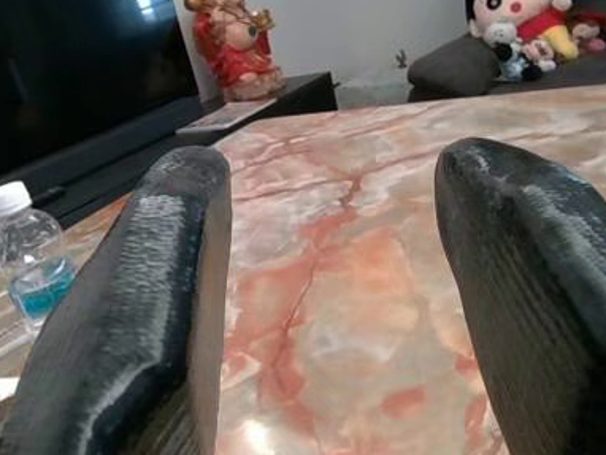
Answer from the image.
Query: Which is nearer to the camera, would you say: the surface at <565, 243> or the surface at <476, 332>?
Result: the surface at <565, 243>
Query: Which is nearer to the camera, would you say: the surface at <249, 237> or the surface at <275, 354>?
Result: the surface at <275, 354>
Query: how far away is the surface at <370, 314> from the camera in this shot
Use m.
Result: 0.437 m
